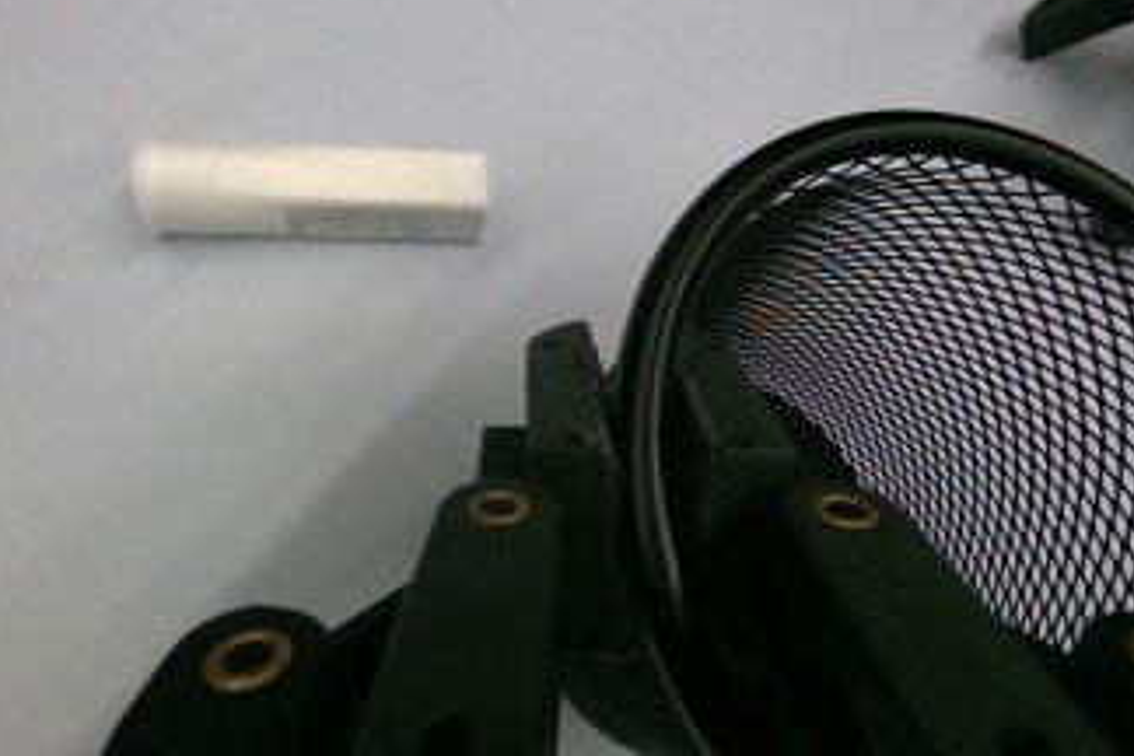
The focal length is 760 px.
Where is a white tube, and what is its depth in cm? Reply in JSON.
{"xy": [306, 194], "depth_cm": 20.2}
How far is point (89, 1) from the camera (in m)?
0.243
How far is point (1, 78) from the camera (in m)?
0.228
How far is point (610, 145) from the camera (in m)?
0.247
